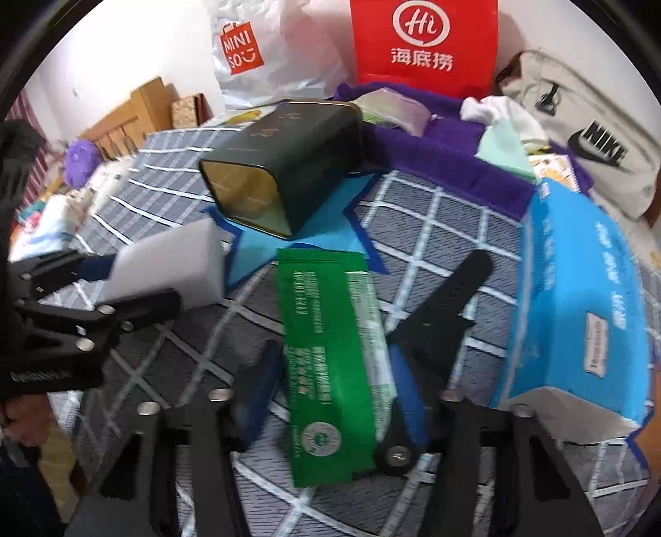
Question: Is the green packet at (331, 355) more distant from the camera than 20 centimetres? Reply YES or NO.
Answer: NO

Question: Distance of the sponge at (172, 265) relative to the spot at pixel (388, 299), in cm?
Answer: About 12.6 centimetres

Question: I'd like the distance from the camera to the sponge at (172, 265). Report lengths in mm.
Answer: About 124 millimetres

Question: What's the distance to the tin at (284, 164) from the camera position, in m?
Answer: About 0.135 metres

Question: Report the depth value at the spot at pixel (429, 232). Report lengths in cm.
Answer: About 17.0 centimetres

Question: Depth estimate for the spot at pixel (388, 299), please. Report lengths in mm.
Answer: About 144 millimetres

